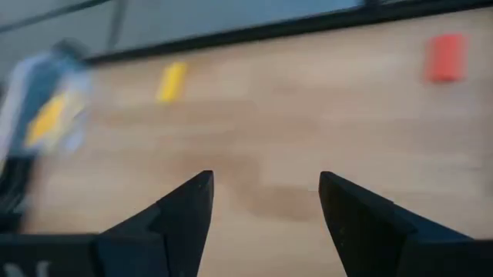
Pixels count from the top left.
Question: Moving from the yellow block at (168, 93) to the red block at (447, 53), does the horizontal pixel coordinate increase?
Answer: yes

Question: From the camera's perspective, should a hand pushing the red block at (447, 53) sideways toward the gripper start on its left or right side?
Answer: right

